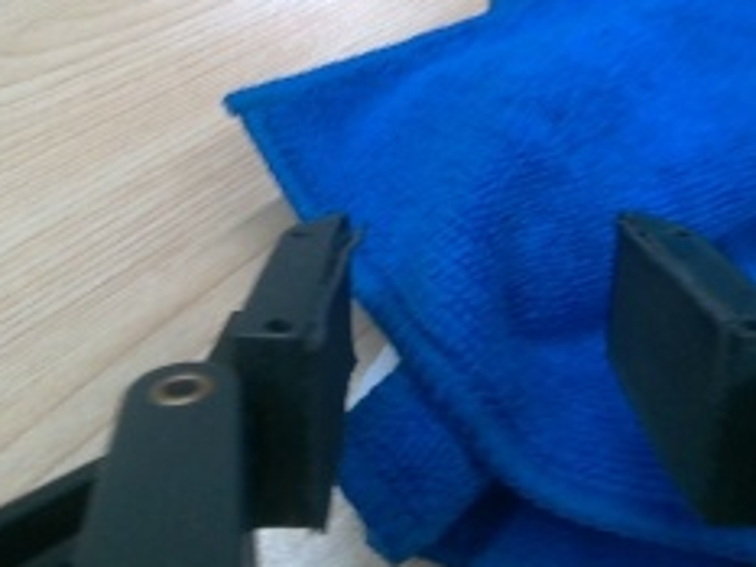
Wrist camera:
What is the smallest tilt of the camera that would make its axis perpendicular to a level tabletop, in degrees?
28
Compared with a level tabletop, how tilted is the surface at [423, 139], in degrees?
27
